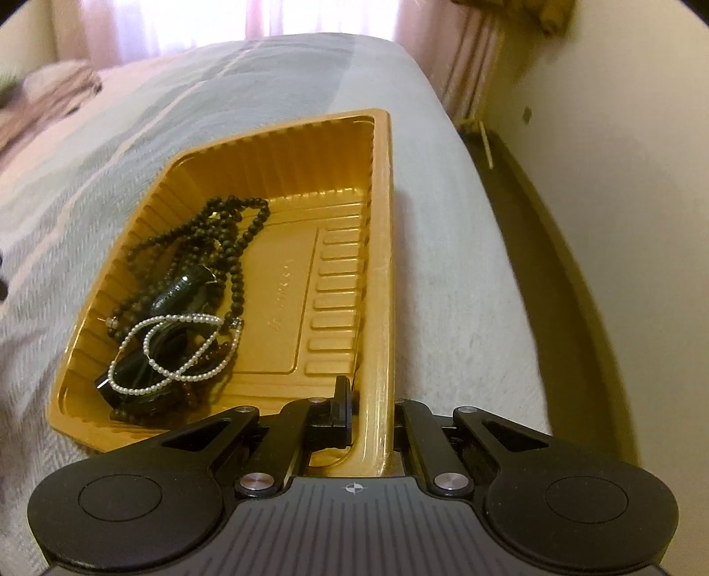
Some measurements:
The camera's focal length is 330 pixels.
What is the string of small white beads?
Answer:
A pearl-like bead necklace
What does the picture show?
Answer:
A black gripper is at the edge of a yellow plastic tray holding dark and white beads and some dark objects, on a bed with a grey striped cover.
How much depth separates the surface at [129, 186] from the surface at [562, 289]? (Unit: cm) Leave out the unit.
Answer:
91.5
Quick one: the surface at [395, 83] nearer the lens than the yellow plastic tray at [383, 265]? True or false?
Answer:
false
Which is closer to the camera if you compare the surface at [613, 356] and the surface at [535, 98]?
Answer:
surface at [613, 356]
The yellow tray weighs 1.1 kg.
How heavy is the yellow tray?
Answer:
The yellow tray weighs 1.1 kg.
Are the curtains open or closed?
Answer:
Closed
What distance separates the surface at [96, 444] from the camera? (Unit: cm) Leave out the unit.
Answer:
11.6
